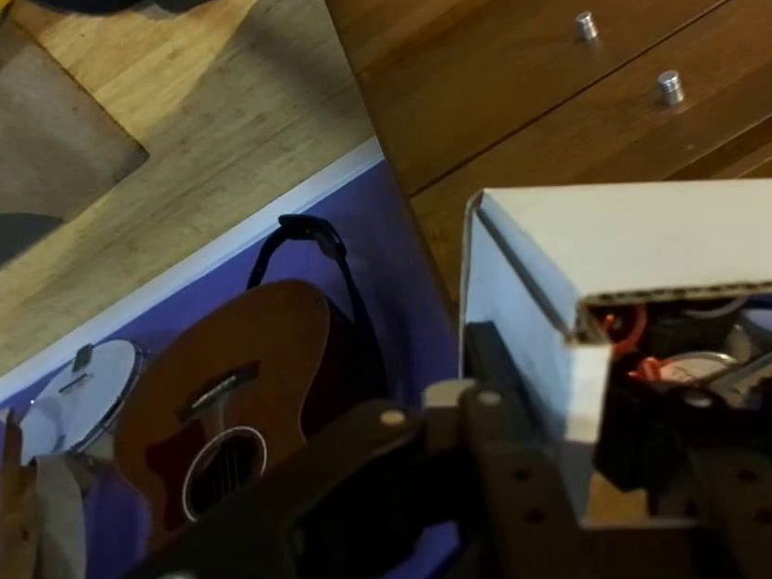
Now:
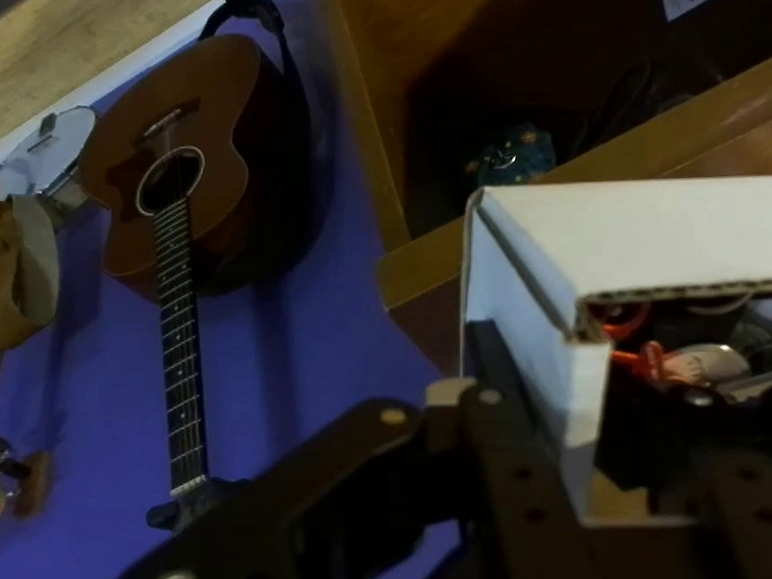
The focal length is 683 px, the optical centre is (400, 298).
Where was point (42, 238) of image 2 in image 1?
[68, 516]
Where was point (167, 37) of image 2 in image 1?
[216, 247]
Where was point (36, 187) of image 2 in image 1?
[66, 441]
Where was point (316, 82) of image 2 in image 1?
[384, 312]
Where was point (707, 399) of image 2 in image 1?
on the gripper
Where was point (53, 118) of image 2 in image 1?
[89, 350]
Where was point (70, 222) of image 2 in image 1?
[101, 477]
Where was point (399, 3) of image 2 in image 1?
hidden
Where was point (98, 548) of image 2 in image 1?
out of view
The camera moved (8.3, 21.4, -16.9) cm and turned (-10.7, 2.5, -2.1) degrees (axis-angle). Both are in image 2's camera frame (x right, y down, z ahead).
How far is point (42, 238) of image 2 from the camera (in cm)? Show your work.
In image 1: (68, 516)
Lens distortion: small
Corrected for the turn = (68, 516) rotated by (10.7, -2.5, 2.1) degrees = (39, 373)
Shift in y = 373 - 238 = 135 px
Pixels from centre = 373 - 298 = 75 px
Depth = (focal length * move down - pixels from centre * move ahead) / shift = (683 * 21.4 - 75 * (-16.9)) / 135 = (14616.2 - (-1267.5)) / 135 = 15883.7 / 135 = 117.7 cm
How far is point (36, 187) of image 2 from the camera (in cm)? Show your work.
In image 1: (66, 441)
Lens distortion: small
Corrected for the turn = (66, 441) rotated by (10.7, -2.5, 2.1) degrees = (33, 300)
Shift in y = 300 - 187 = 113 px
Pixels from centre = 300 - 298 = 2 px
Depth = (focal length * move down - pixels from centre * move ahead) / shift = (683 * 21.4 - 2 * (-16.9)) / 113 = (14616.2 - (-33.8)) / 113 = 14650 / 113 = 129.6 cm
